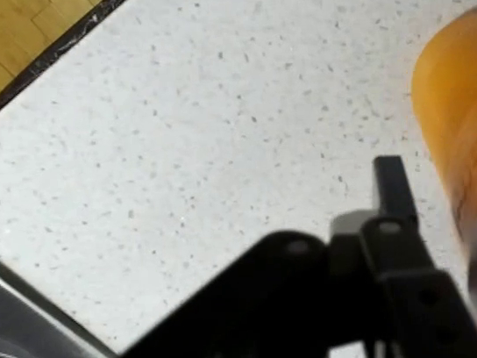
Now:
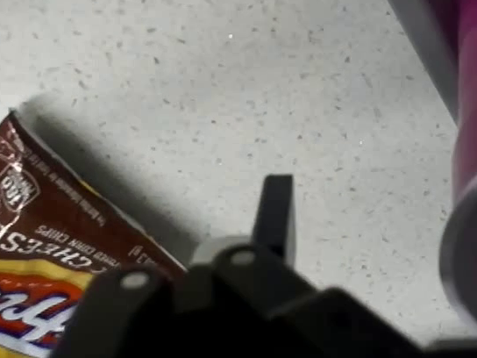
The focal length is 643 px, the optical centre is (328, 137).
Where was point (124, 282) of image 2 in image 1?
on the gripper
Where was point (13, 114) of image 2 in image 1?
out of view
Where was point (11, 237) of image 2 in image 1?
out of view
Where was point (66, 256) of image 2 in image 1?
out of view
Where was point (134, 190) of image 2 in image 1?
out of view
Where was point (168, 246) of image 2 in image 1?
out of view
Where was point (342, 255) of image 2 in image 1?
out of view
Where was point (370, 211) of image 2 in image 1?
out of view
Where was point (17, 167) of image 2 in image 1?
out of view
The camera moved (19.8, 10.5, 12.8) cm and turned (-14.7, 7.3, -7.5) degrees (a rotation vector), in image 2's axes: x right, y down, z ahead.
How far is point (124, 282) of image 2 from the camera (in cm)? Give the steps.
Match in image 1: it moves with the camera, so can't triangulate
Depth ≈ 11.0 cm
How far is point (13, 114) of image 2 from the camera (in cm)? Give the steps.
Match in image 1: out of view, so can't triangulate
Depth ≈ 26.6 cm
